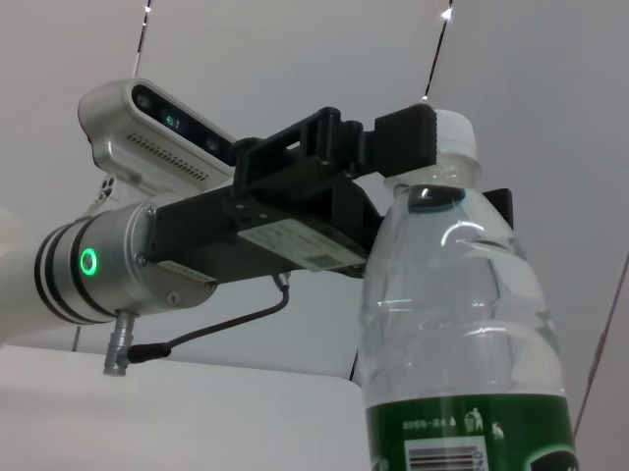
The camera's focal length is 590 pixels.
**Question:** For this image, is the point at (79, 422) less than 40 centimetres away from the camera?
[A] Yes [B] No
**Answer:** [B] No

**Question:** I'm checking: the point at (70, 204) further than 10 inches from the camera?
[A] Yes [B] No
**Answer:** [A] Yes

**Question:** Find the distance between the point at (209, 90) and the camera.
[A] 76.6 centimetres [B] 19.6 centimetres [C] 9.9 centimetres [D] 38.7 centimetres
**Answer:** [A] 76.6 centimetres

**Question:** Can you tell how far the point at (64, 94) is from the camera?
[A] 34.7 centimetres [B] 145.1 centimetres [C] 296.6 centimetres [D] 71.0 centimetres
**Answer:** [D] 71.0 centimetres

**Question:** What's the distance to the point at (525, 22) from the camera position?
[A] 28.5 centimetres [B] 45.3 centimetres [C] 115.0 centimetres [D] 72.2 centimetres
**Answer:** [D] 72.2 centimetres

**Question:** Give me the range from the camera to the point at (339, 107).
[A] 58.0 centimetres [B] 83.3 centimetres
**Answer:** [B] 83.3 centimetres

